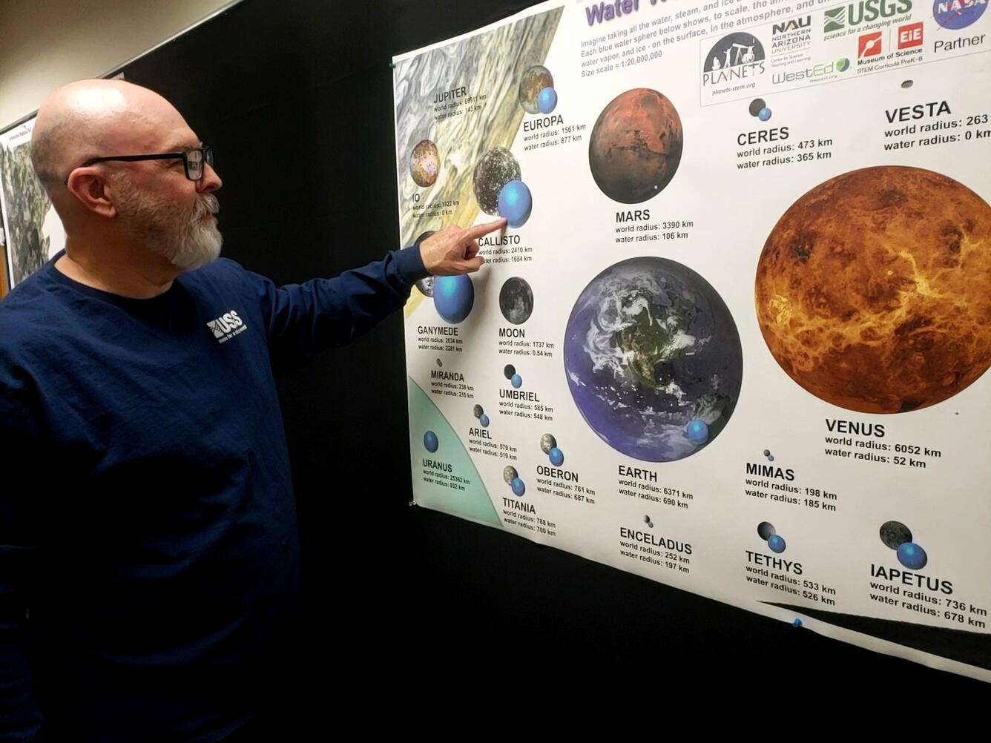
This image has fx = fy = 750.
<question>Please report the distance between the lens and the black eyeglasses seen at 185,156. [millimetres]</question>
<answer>777 mm</answer>
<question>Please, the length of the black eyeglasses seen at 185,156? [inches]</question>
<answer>5.3 in</answer>
